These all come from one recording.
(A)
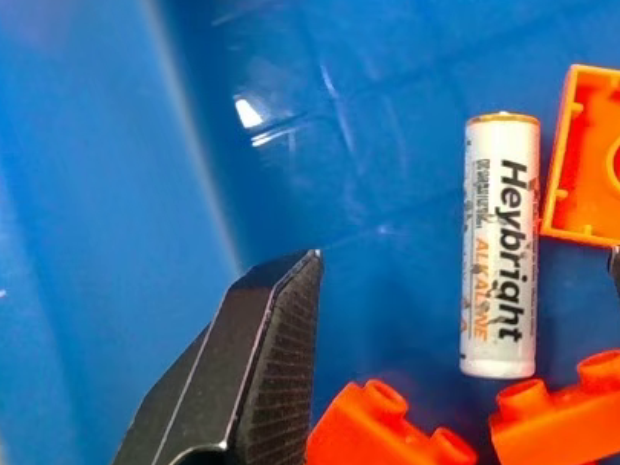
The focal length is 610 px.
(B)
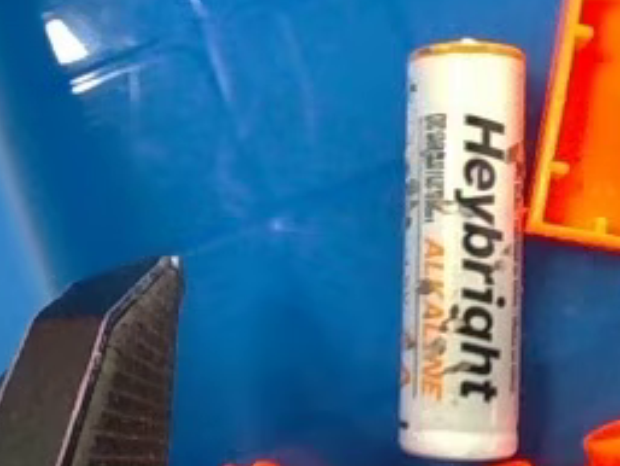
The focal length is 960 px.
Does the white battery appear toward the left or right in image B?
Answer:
right
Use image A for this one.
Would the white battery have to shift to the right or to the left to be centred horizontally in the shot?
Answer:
left
